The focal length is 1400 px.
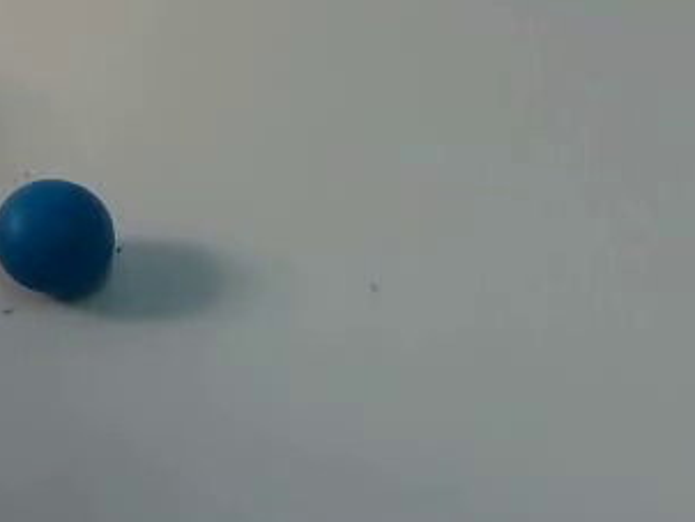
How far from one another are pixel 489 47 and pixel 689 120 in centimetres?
9.3

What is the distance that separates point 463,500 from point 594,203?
15.3cm

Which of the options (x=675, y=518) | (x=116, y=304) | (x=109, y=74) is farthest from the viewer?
(x=109, y=74)

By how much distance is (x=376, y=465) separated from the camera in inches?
17.96

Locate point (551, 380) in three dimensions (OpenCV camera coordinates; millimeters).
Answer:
(70, 41, 483)

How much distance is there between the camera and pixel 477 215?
1.785ft

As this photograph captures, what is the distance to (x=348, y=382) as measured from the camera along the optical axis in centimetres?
48.2

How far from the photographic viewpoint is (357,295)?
51.3 cm

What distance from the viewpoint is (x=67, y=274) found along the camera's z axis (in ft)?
1.611

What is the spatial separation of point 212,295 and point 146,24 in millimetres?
175

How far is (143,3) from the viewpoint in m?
0.645

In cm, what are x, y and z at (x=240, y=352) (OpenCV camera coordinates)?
(-3.8, 3.2, 49.3)

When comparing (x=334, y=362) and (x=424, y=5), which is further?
(x=424, y=5)

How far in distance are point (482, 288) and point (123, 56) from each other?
20.5cm

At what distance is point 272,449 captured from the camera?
461 mm

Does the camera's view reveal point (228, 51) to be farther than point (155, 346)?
Yes

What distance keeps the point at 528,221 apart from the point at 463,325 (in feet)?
0.200

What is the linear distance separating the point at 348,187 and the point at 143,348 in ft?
0.369

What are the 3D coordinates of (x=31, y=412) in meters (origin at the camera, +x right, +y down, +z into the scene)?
(-0.108, 0.052, 0.473)

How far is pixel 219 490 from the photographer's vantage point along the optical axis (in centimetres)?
44.9

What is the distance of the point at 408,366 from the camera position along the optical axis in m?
0.487

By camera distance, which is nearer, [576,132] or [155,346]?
[155,346]

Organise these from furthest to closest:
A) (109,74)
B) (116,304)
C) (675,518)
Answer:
(109,74)
(116,304)
(675,518)
